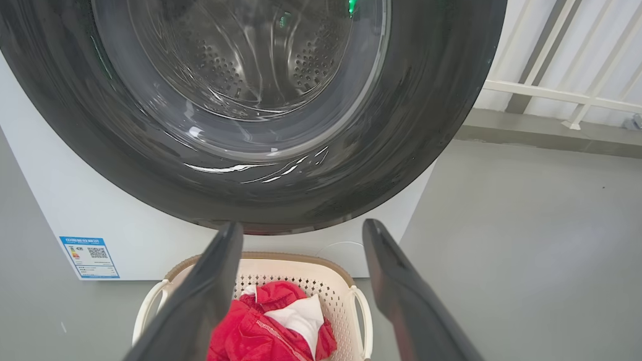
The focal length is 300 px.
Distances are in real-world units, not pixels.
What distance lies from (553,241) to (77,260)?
1.246 meters

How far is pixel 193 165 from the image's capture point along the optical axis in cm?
41.7

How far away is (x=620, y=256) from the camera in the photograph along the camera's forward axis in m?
0.957

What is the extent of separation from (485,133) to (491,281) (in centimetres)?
86.0

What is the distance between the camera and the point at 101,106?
13.75 inches

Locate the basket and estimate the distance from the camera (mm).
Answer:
[287,258], 491 mm

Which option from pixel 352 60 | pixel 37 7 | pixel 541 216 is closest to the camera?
pixel 37 7

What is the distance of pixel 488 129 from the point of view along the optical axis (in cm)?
138.2

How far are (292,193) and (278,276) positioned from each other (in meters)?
0.161

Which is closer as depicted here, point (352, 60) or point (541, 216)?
point (352, 60)

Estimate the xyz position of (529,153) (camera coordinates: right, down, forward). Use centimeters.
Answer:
(100.5, -12.9, 145.8)

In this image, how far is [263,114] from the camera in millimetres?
433

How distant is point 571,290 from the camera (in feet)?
2.568

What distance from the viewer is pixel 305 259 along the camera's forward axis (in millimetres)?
494

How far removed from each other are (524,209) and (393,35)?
977 mm

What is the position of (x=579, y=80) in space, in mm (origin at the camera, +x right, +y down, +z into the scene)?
(1230, -477, 1435)

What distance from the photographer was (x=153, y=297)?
1.233ft

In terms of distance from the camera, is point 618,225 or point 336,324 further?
point 618,225
